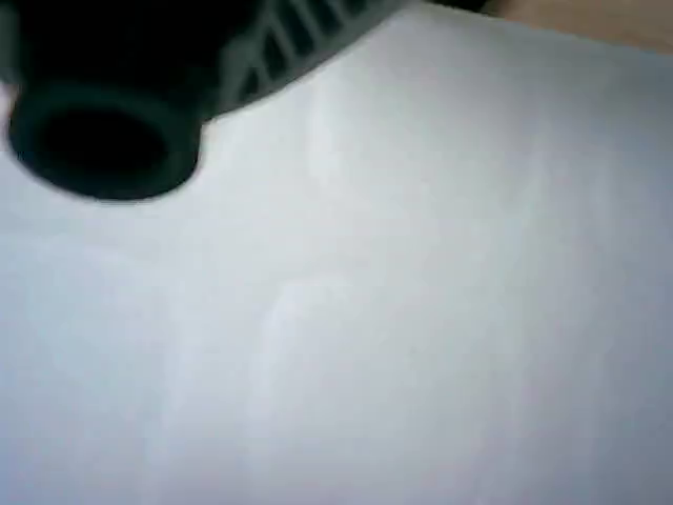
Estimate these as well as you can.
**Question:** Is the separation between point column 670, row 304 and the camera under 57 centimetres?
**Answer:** Yes

